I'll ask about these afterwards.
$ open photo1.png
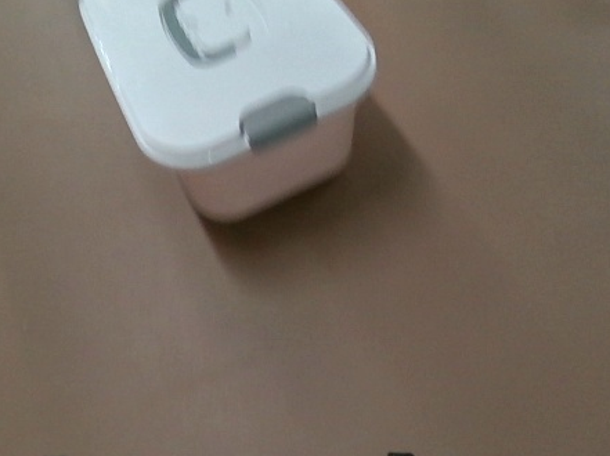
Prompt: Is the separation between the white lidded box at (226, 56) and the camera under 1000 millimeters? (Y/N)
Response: Y

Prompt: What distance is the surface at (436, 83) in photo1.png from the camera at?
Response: 681 millimeters

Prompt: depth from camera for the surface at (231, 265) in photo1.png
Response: 574 millimeters

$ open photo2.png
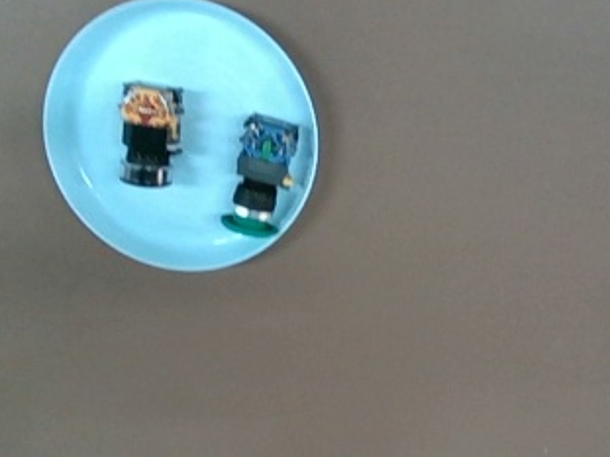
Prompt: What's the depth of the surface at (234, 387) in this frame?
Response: 588 millimeters

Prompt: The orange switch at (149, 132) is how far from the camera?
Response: 509 millimeters

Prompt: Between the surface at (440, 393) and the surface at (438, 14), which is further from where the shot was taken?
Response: the surface at (440, 393)

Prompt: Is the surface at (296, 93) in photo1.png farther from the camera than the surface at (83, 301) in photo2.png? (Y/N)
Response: N

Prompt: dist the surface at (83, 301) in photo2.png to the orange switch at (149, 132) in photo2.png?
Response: 151 millimeters

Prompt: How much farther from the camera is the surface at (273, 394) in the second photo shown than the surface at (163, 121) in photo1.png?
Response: 110 millimeters

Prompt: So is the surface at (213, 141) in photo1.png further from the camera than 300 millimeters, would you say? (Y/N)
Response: Y

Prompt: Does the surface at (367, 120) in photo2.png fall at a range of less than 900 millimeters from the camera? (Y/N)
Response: Y

